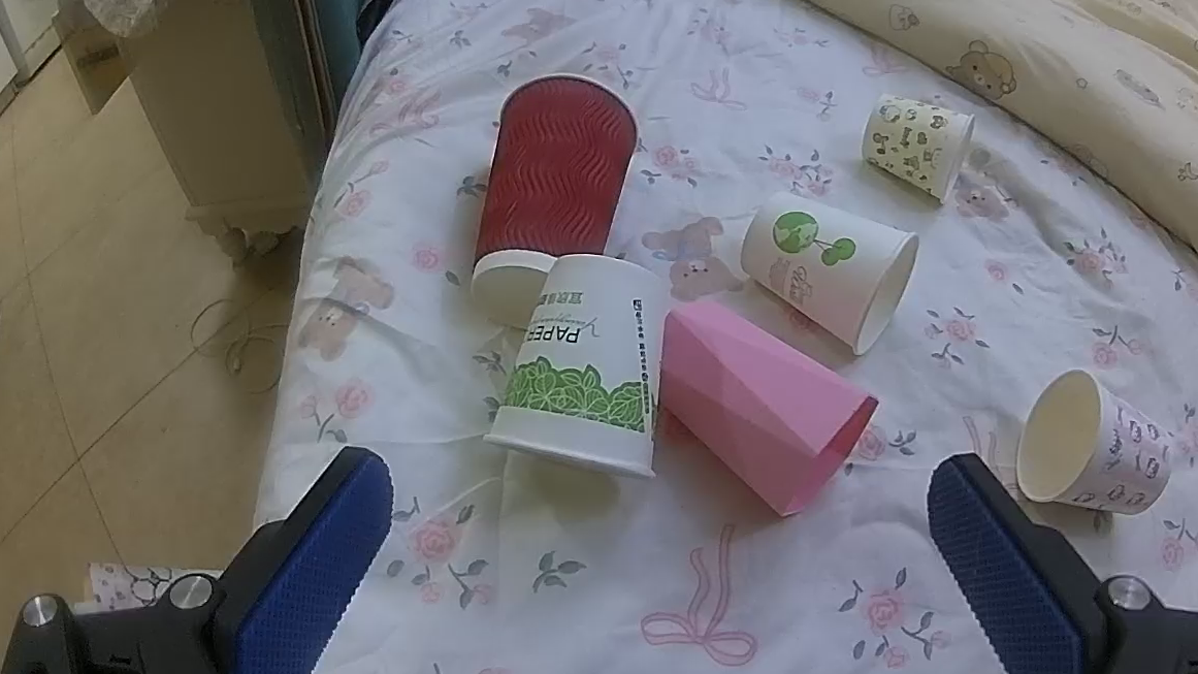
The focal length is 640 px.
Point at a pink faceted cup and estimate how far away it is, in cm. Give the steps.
Pixel: (758, 408)
Opposite edges: (714, 455), (785, 344)
Span in the image = √((785 − 714)² + (455 − 344)²) = 132 px
Physical span ≈ 5.6 cm
Distance from the camera = focal length × physical span ÷ span in the image = 640 × 5.6 ÷ 132 = 27.2 cm
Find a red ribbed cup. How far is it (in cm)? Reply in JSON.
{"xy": [557, 191], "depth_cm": 31.8}
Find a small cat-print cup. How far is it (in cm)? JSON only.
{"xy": [1094, 444], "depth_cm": 23.7}
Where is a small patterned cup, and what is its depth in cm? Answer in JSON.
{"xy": [918, 145], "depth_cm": 40.9}
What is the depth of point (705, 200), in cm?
40.6
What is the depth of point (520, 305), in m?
0.304
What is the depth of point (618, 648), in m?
0.221
